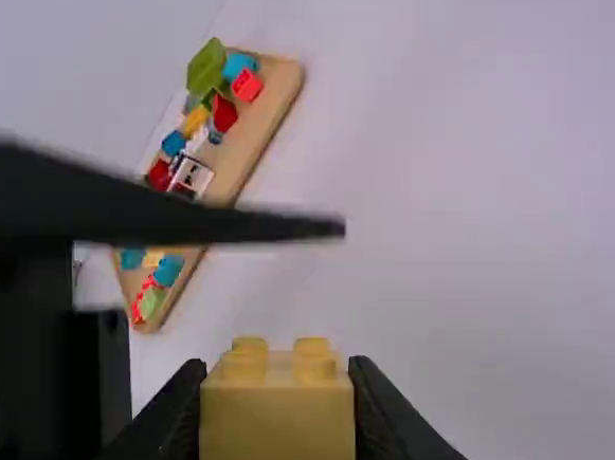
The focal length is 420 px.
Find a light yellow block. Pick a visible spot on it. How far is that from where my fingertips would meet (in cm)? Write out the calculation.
Where the fingertips would meet: at (280, 382), depth ≈ 9.5 cm
Light yellow block: at (277, 407), depth ≈ 8.1 cm
Ahead = object depth - fingertip depth = 8.1 - 9.5 = -1.4 cm
Right of the fingertips ≈ -0.1 cm
Down from the fingertips ≈ 0.0 cm
Total distance = sqrt(ahead^2 + right^2 + down^2) = sqrt((-1.4)^2 + (-0.1)^2 + 0.0^2) = 1.4 cm
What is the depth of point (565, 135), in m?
0.240
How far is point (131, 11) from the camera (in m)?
0.687
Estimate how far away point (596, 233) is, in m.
0.212
